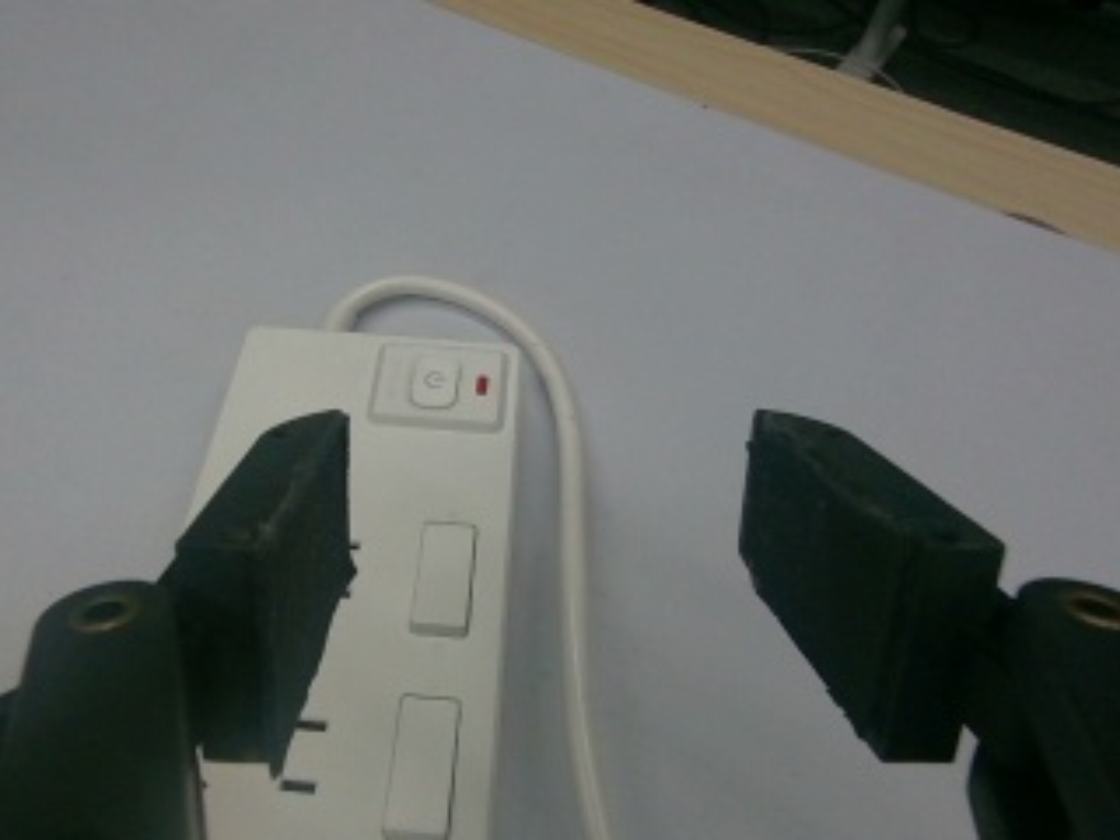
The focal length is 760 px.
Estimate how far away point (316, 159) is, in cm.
31.8
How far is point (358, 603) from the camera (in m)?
0.186
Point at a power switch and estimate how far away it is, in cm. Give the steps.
Location: (421, 789)
Edge pixels: (393, 766), (452, 773)
Size in pixels = √((452 − 393)² + (773 − 766)²) = 59 px
Physical size ≈ 1.3 cm
Depth = focal length × physical size / size in pixels = 760 × 1.3 / 59 = 16.7 cm
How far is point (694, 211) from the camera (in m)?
0.300
